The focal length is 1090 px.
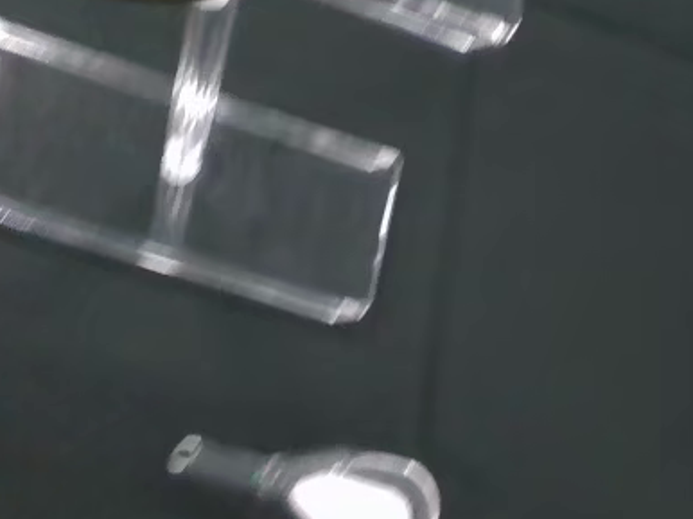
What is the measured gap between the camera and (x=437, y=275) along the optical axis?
20.48 inches

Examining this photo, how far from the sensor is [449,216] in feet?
1.772

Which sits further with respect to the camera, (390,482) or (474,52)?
(474,52)

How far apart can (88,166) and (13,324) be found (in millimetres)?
85

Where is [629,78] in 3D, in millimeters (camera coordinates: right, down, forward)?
(163, -105, 625)

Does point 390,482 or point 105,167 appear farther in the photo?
point 105,167

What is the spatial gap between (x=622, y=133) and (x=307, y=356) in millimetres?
236

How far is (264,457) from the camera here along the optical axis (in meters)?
0.452

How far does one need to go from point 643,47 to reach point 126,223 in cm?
33.0

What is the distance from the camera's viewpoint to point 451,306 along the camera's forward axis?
1.685 feet

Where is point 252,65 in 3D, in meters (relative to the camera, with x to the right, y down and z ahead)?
(-0.048, -0.098, 0.557)

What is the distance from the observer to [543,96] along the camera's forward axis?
1.966 ft

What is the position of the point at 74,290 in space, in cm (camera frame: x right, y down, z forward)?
(-11.4, 1.3, 47.0)

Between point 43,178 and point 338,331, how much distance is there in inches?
5.76

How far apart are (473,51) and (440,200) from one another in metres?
0.107

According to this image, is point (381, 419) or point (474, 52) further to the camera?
point (474, 52)

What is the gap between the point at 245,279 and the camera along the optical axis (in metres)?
0.492

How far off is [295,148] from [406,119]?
6.6 cm

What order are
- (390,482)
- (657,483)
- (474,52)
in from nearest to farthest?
1. (390,482)
2. (657,483)
3. (474,52)

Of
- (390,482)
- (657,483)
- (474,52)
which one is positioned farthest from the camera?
(474,52)

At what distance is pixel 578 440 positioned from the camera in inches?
19.46

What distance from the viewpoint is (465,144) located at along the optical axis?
1.860ft

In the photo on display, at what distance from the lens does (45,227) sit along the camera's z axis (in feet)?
1.578
